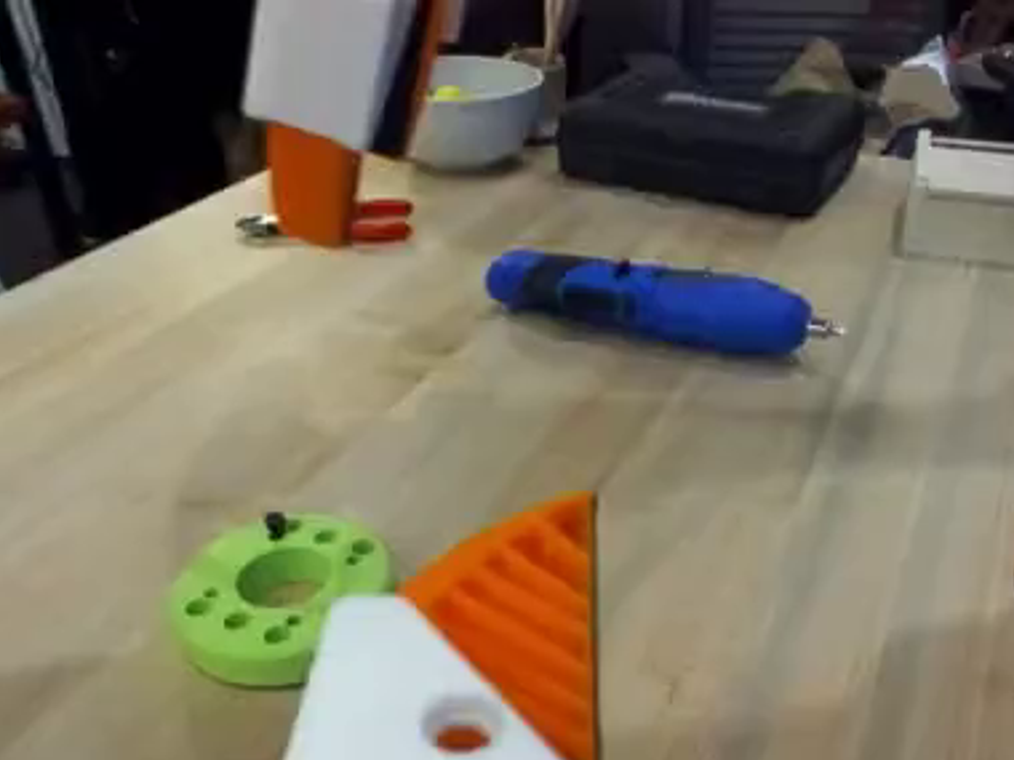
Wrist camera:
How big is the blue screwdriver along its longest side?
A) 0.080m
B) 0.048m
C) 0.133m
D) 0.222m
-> D
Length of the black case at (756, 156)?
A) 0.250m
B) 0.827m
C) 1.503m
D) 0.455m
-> A
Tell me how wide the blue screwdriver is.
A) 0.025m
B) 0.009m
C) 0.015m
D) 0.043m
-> D
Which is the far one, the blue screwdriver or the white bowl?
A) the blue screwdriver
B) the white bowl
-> B
